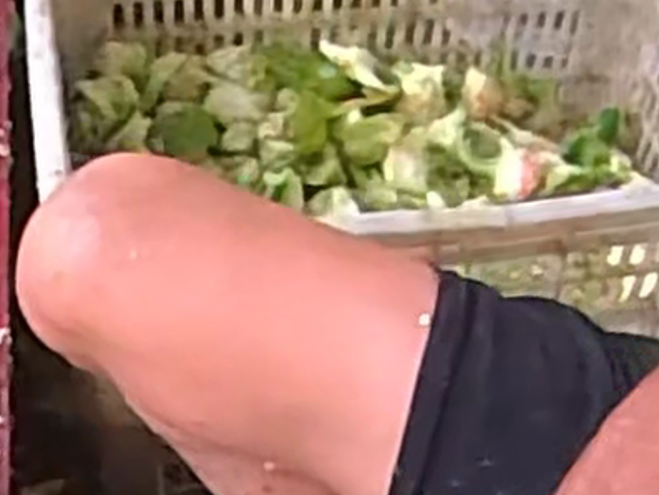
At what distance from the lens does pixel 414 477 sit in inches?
20.64

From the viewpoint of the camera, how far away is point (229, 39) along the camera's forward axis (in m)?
1.01

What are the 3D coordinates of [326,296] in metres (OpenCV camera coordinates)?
(-0.002, 0.021, 0.528)

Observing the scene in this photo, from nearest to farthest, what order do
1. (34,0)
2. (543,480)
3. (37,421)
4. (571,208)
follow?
(543,480), (571,208), (34,0), (37,421)

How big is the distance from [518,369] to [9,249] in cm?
33.7

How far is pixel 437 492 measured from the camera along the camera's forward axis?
20.54 inches

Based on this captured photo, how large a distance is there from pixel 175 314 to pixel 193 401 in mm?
43

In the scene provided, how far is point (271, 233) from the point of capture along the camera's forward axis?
54.1 cm

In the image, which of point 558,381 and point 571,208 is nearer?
point 558,381

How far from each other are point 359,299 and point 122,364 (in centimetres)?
11.2

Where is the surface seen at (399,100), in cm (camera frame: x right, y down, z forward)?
(5.7, -12.1, 99.2)

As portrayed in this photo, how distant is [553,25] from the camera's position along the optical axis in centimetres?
105.0

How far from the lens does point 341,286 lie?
0.53 meters

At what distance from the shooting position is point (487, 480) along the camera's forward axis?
51.1 centimetres

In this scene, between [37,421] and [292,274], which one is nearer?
[292,274]

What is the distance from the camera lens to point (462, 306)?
0.52 metres

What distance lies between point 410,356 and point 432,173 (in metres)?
0.45

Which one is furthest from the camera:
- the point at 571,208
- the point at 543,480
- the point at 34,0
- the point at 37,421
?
the point at 37,421

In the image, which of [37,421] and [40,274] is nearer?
[40,274]

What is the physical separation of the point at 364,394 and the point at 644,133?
23.28 inches

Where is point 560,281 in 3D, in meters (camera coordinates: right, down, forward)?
(0.146, 0.022, 0.773)

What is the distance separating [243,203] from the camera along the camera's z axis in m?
0.55

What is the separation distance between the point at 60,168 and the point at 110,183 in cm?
17.5
